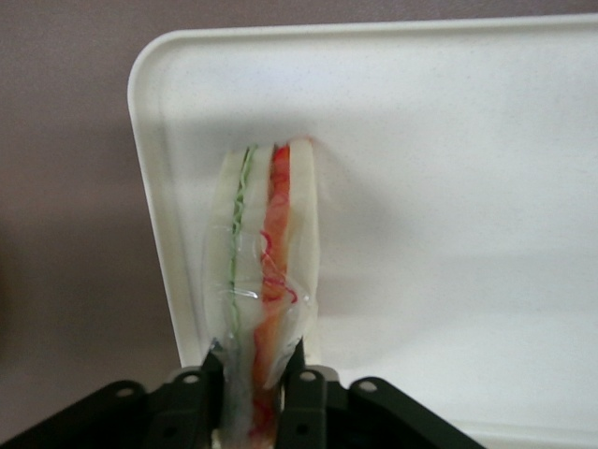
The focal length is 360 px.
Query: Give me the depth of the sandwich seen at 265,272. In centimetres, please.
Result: about 13.1 cm
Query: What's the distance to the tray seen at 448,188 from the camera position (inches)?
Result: about 7.6 in
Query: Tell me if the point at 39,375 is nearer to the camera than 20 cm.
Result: no
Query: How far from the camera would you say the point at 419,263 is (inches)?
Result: about 8.3 in
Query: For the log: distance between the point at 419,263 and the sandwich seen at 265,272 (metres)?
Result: about 0.115 m
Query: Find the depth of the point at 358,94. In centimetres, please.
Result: about 18.1 cm
